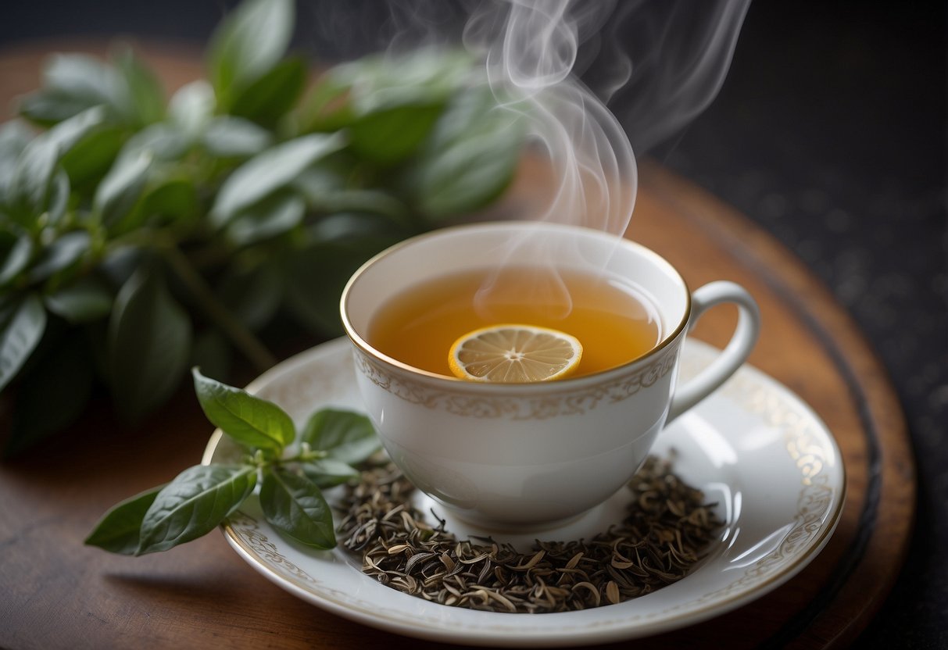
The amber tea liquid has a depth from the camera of 43 cm.
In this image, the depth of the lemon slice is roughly 40 cm.
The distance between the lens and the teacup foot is 38 cm.
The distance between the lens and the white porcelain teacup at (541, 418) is 35 cm.
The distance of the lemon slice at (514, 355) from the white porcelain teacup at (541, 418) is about 5 cm.
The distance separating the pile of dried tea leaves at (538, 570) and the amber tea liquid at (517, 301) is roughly 10 cm.
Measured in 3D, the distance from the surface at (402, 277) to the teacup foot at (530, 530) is 9 cm.
